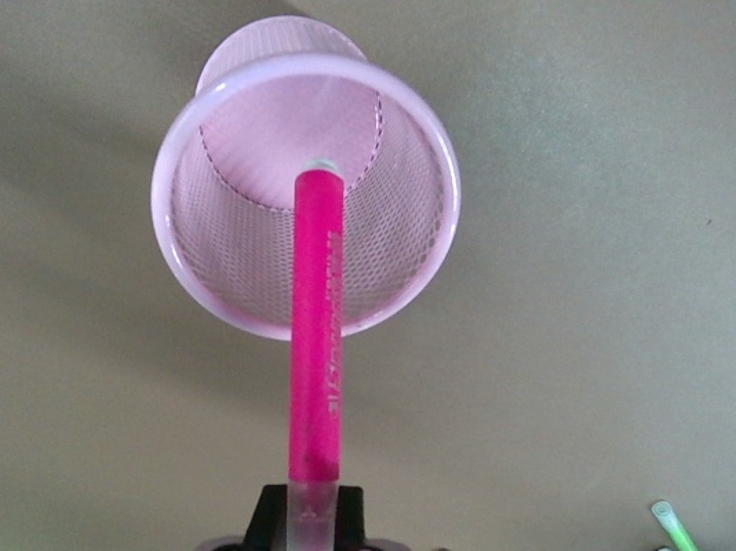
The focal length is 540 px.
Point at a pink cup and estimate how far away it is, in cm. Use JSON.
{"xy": [196, 234], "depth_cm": 18.1}
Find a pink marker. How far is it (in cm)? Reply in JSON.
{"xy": [320, 358], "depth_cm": 14.7}
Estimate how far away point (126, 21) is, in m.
0.20
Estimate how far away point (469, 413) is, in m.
0.37
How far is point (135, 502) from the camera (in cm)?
37.6
